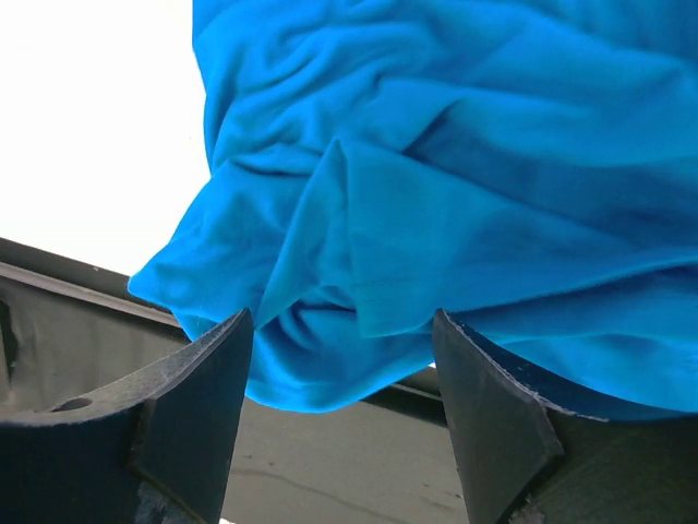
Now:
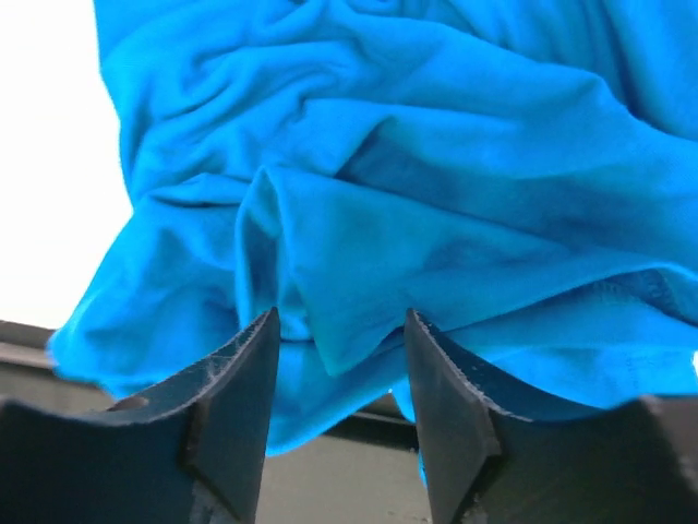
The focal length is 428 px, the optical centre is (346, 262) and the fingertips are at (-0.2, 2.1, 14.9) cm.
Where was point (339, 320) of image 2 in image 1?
[385, 291]
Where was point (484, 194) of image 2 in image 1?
[548, 182]
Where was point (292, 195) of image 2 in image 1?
[360, 168]
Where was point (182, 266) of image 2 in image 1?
[249, 227]
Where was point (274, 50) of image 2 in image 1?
[355, 30]
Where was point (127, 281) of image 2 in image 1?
[200, 232]
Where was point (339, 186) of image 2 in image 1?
[406, 162]
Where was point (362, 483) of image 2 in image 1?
[399, 452]
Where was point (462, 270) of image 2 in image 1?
[515, 255]
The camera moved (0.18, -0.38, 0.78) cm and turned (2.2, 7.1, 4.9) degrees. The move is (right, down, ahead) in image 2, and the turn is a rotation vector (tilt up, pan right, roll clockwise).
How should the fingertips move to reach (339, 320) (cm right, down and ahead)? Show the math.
Same point in image 1: (385, 291)
Lens distortion: small
Without the rotation = (385, 291) rotated by (-2.2, -7.1, -4.9) degrees = (335, 306)
Parallax in y = 306 − 320 = -14 px
Pixels from centre = 306 − 262 = 44 px
Depth = (focal length × move down − pixels from centre × move ahead) / parallax = (428 × (-0.38) − 44 × 0.78) / (-14) = (-162.64 − 34.32) / (-14) = -196.96 / (-14) = 14.1 cm
Right of the camera = (x − centre x) × depth / focal length = (339 − 346) × 14.1 / 428 = -0.2 cm
Down from the camera = (y − centre y) × depth / focal length = (320 − 262) × 14.1 / 428 = 1.9 cm
Offset = (right, down, depth) − fingertips = (-0.2, 1.9, 14.1) − (-0.2, 2.1, 14.9) = (0.0, -0.2, -0.8) cm
Would closing now pinch that exact spot? yes
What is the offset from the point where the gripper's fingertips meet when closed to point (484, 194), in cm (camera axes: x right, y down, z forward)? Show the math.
Same point in image 1: (548, 182)
Lens distortion: small
Without the rotation = (548, 182) rotated by (-2.2, -7.1, -4.9) degrees = (479, 188)
Parallax in y = 188 − 194 = -6 px, too small to triangulate
Depth by eye ≈ 14.0 cm
Right of the camera = (x − centre x) × depth / focal length = (484 − 346) × 14.0 / 428 = 4.5 cm
Down from the camera = (y − centre y) × depth / focal length = (194 − 262) × 14.0 / 428 = -2.2 cm
Offset = (right, down, depth) − fingertips = (4.5, -2.2, 14.0) − (-0.2, 2.1, 14.9) = (4.7, -4.3, -0.9) cm
Would closing now pinch that exact spot? no
